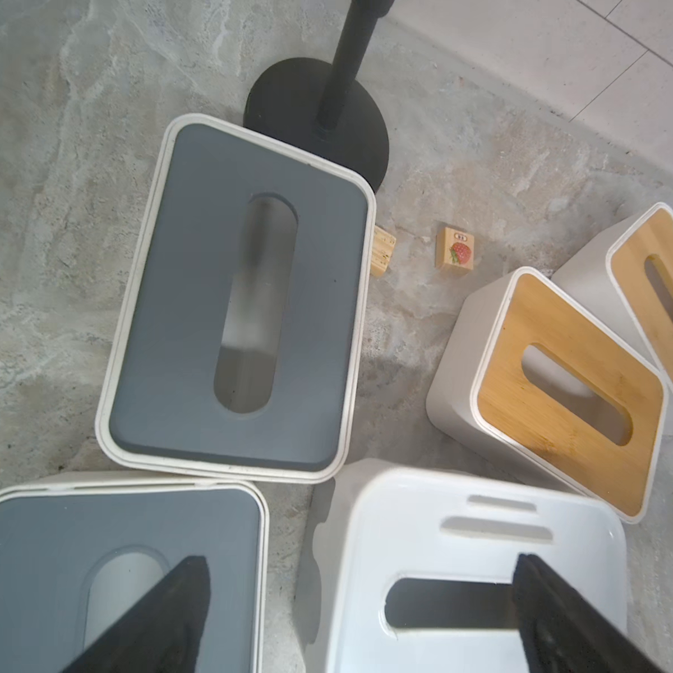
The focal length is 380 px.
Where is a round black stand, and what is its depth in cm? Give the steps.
Pixel: (310, 108)
Edges: (249, 92), (369, 95)
Size in the image = sqrt((369 - 249)**2 + (95 - 92)**2) = 120 px
Physical size ~ 9.1 cm
Distance = focal length * physical size / size in the image = 380 * 9.1 / 120 = 28.8 cm
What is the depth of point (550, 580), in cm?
8.1
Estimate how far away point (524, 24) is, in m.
0.346
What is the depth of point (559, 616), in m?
0.072
